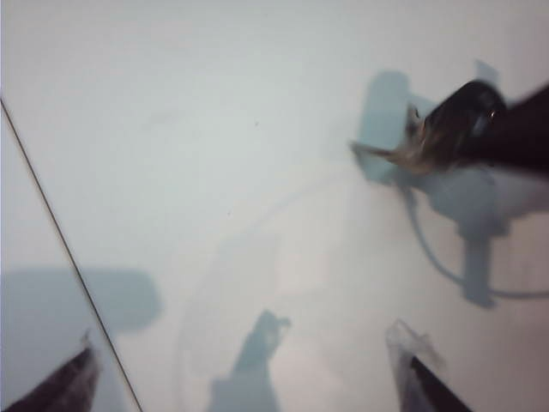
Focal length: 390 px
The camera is 8.5 inches above the work surface.
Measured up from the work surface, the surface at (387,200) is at 0.0 inches.
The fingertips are 4.5 inches off the work surface.
